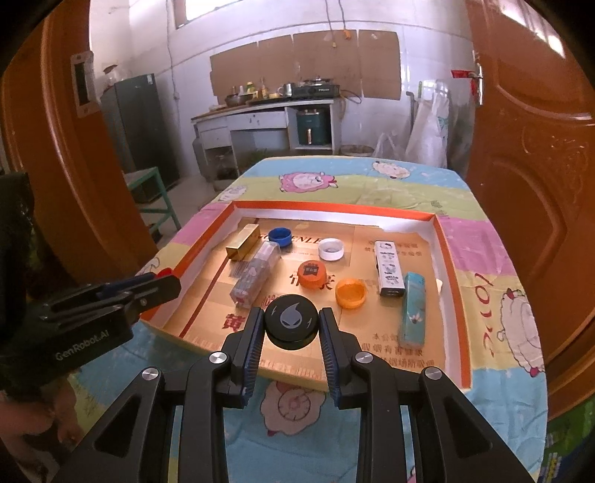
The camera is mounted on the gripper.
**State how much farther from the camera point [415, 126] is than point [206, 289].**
3.0 ft

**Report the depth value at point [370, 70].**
4.5 ft

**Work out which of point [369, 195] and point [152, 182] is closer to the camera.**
Point [369, 195]

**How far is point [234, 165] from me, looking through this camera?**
6.3 ft

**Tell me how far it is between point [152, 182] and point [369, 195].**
8.4 ft

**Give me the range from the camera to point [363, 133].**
5.6 ft

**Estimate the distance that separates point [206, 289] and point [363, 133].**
6.4 ft

